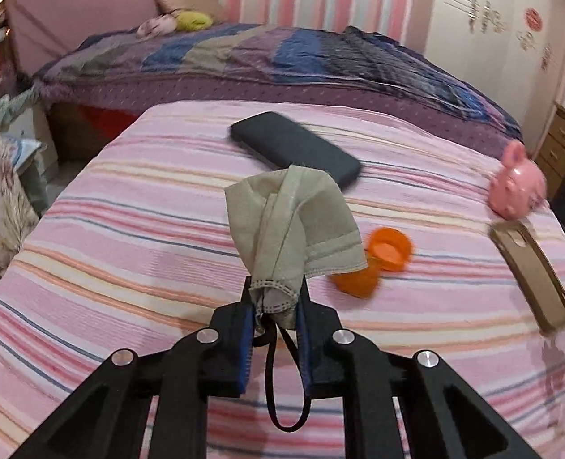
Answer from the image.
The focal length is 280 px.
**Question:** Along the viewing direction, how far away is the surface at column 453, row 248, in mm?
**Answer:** 230 millimeters

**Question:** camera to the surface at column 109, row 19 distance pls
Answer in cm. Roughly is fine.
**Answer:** 109 centimeters

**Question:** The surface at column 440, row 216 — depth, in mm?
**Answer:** 261 millimeters

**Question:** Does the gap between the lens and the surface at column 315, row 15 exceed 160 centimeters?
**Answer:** Yes

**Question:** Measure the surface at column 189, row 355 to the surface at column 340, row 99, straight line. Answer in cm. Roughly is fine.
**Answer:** 81 centimeters

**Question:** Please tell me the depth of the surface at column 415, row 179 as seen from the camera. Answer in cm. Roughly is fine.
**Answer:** 30 centimeters

